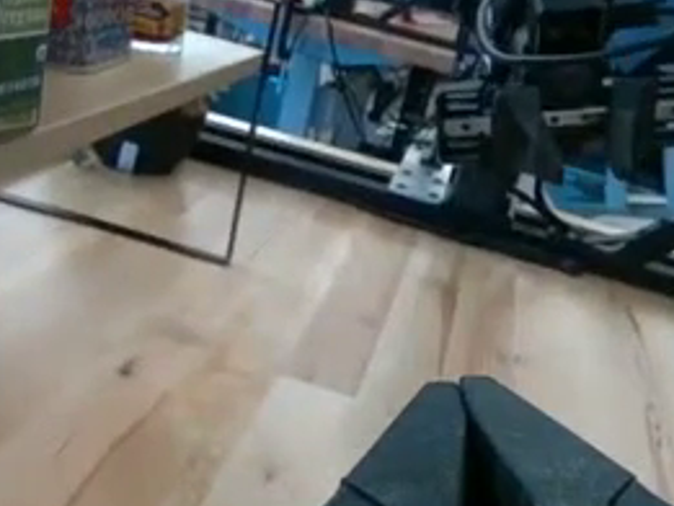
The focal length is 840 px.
Checking the surface at x=114, y=179 against the surface at x=365, y=55, the one with less depth is the surface at x=114, y=179.
Relative to the camera, the surface at x=380, y=6 sits at a depth of 2.642 meters.
Between the surface at x=365, y=55 and the surface at x=380, y=6, the distance is 0.282 meters.
